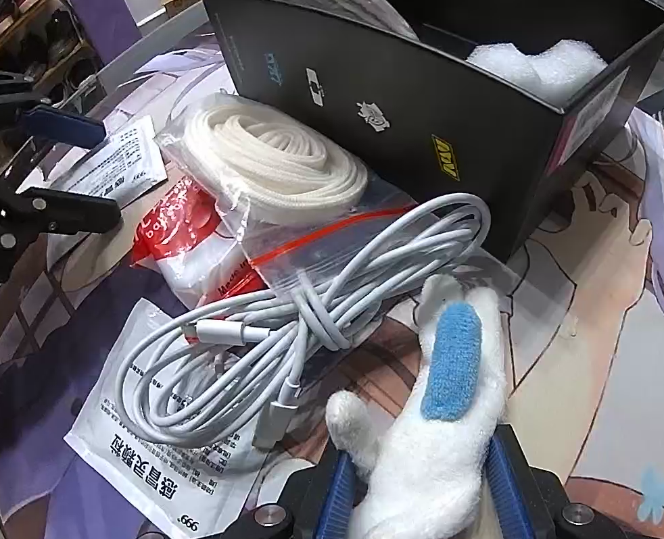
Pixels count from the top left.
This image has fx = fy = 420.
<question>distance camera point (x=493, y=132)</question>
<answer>10.1 cm.</answer>
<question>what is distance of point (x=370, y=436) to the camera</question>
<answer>10.1 cm.</answer>
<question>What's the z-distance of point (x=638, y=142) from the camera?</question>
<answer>16.0 cm.</answer>
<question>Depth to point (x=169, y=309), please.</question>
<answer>16.0 cm.</answer>
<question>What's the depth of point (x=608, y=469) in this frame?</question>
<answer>10.1 cm.</answer>
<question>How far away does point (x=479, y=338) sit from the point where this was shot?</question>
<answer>10.0 cm.</answer>
